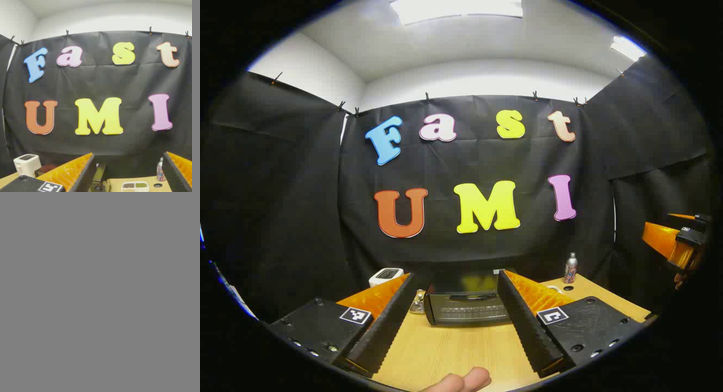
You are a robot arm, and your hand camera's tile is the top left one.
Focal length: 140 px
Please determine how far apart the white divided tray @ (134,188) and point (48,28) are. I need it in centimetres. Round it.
208
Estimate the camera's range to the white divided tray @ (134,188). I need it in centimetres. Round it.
56
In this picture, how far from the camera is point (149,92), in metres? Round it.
0.88
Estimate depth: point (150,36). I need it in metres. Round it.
1.00
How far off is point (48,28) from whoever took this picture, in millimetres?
1517
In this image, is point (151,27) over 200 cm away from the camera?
no
